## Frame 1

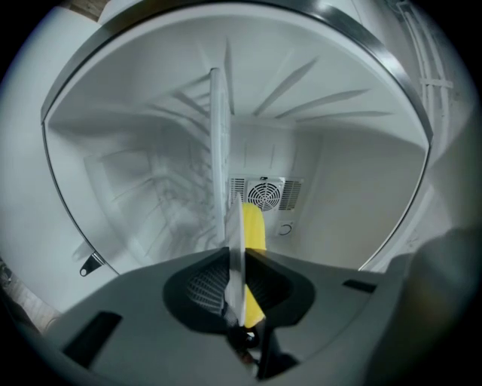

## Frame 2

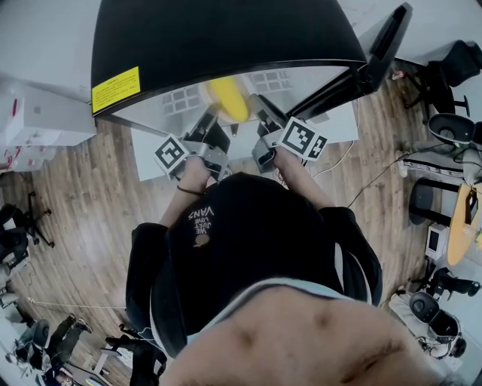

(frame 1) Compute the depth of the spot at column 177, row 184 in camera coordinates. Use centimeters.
25.8 cm
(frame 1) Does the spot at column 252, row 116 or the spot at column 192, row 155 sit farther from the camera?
The spot at column 192, row 155
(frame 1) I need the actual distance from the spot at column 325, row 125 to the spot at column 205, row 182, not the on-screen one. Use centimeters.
26.9 cm
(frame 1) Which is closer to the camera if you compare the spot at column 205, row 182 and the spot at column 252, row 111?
The spot at column 252, row 111
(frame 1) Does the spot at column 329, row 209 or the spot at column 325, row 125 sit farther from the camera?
The spot at column 329, row 209
